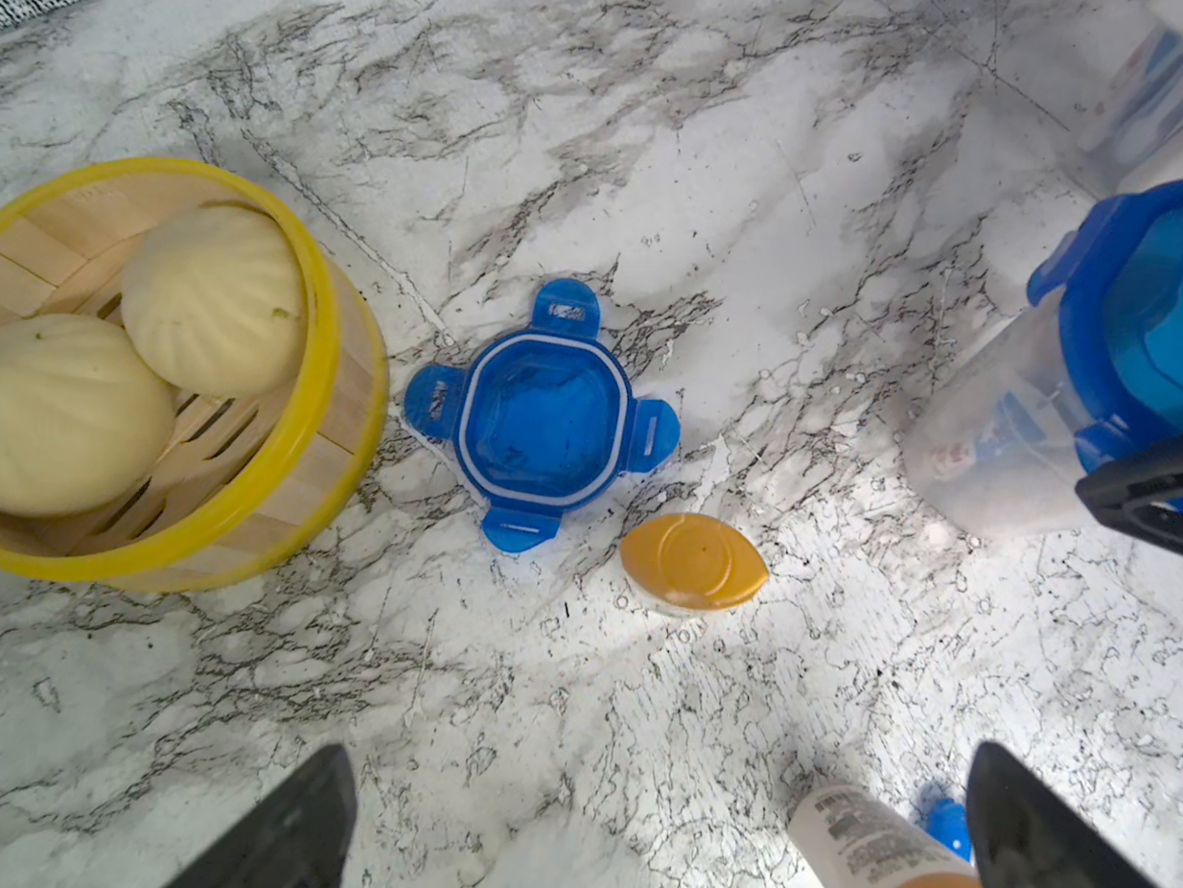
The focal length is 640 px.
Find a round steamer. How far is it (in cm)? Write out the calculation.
Location: (256, 474)
Edges: (114, 585), (167, 159)
Size in pixels = √((167 − 114)² + (585 − 159)²) = 429 px
Real size ≈ 15.8 cm
Depth = focal length × real size / size in pixels = 640 × 15.8 / 429 = 23.6 cm
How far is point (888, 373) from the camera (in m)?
0.31
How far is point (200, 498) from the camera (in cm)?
26.3
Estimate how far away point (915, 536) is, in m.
0.29
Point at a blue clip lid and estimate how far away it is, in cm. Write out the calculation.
Location: (544, 426)
Edges: (462, 470), (618, 363)
Size in pixels = √((618 − 462)² + (470 − 363)²) = 189 px
Real size ≈ 8.3 cm
Depth = focal length × real size / size in pixels = 640 × 8.3 / 189 = 28.1 cm
